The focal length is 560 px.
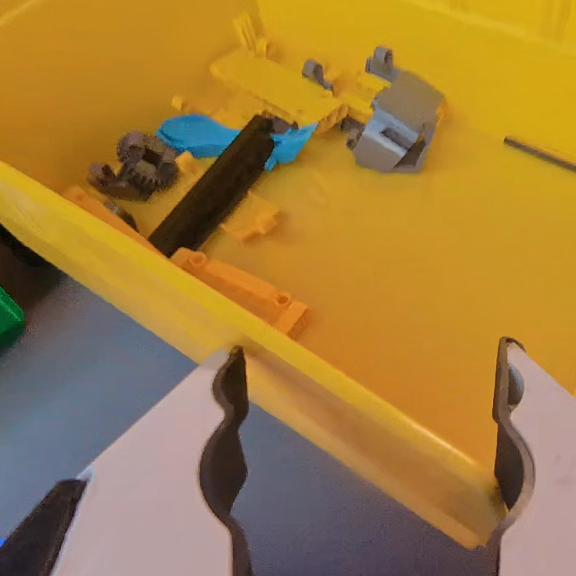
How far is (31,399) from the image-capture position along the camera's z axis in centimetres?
33.8

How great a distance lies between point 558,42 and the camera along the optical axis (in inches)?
9.73

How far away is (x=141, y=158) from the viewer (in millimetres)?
314

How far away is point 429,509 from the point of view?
6.17 inches

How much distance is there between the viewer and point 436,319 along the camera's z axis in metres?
0.235

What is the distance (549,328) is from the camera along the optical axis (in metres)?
0.219

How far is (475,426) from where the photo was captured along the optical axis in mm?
200

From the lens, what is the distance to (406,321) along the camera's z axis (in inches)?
9.34
